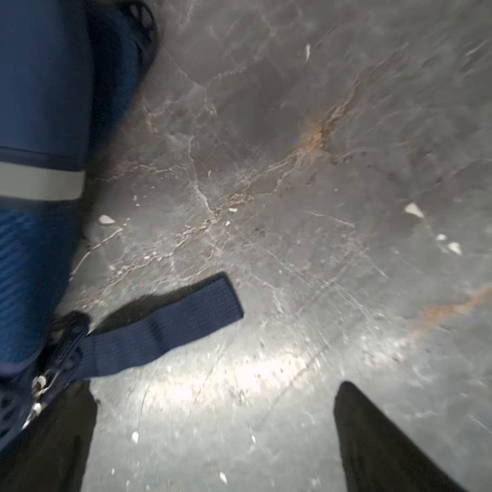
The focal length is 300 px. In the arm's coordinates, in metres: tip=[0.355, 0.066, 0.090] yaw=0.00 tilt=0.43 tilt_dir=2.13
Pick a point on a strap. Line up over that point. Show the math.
Strap: at (164, 325)
Spot straight below the gripper: (243, 301)
Offset right in the picture ≈ -0.046 m
Offset up in the picture ≈ -0.017 m
Picture right, in the arm's axes = (cos(yaw), sin(yaw)) = (cos(0.00), sin(0.00)) = (1.000, 0.000)
Picture up, in the arm's axes = (-sin(yaw), cos(yaw)) = (0.000, 1.000)
Move = offset right × picture right + offset up × picture up = -0.046 × (1.000, 0.000) + (-0.017) × (0.000, 1.000) = (-0.046, -0.017) m
New position = tip + move = (0.355, 0.066) + (-0.046, -0.017) = (0.309, 0.049) m
Distance to move = √((-0.046)² + (-0.017)²) = 0.049 m
Lined up before the move (within 0.02 m)? 0.049 ≥ 0.02, so no
